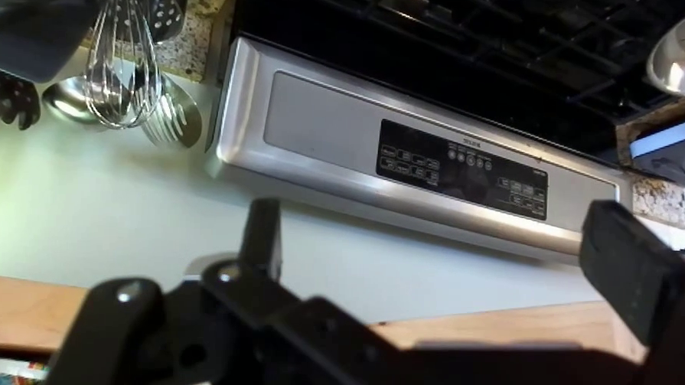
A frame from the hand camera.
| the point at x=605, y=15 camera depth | 80.5 centimeters. |
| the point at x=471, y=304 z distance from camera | 96.8 centimeters. |
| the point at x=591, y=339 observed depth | 21.5 centimeters. |
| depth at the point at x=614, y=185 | 101.6 centimeters. |
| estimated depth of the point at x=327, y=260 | 85.5 centimeters. |
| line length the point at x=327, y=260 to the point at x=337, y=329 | 76.8 centimeters. |
